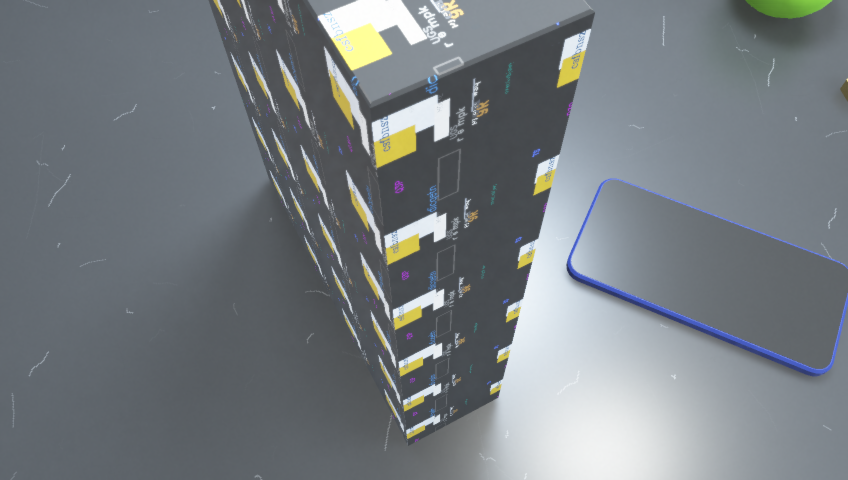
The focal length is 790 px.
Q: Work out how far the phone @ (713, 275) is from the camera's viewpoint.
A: 0.465 meters
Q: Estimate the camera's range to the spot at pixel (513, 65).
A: 0.179 meters
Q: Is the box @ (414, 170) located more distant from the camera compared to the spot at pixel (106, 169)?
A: no
